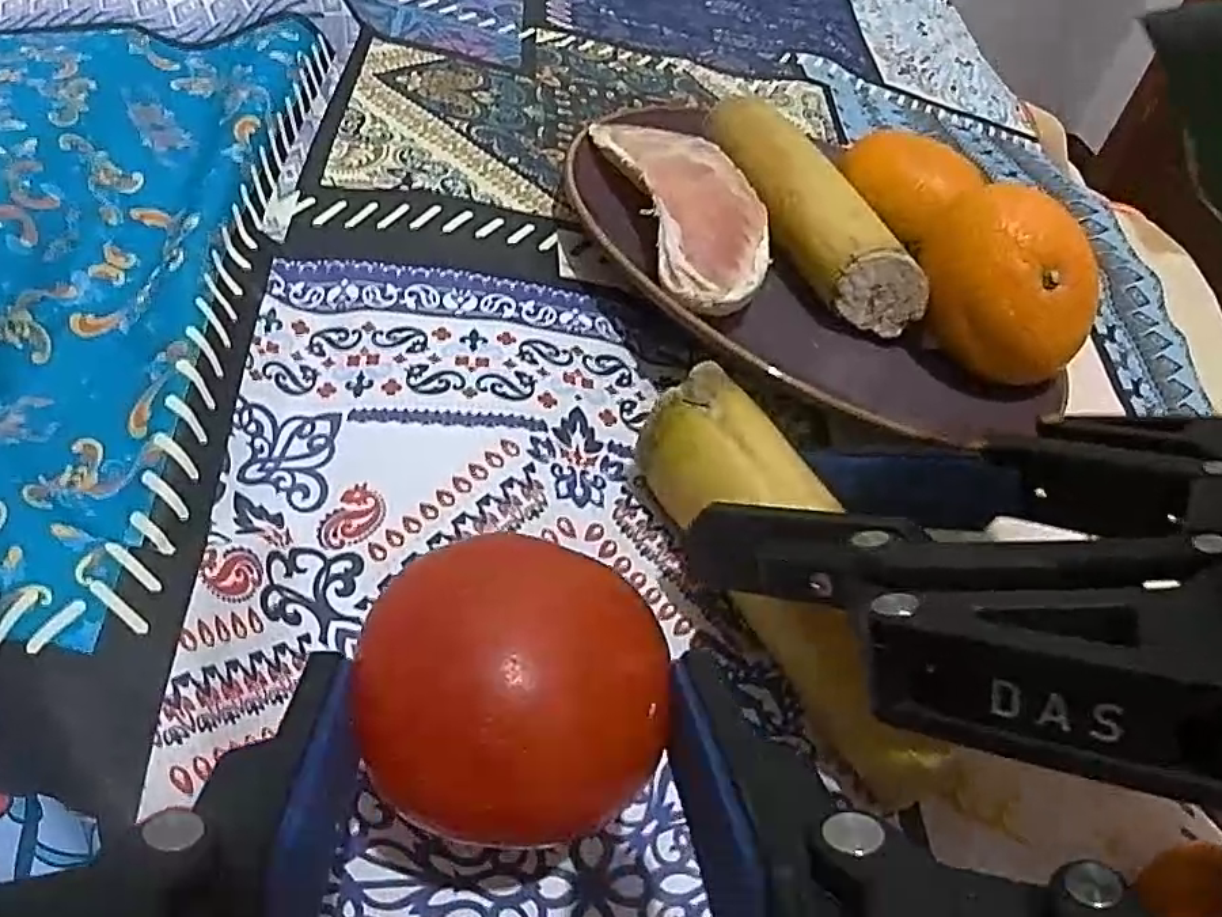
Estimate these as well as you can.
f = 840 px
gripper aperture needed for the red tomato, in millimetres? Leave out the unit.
44

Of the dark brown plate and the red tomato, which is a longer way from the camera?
dark brown plate

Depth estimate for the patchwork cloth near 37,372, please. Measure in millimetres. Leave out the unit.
188

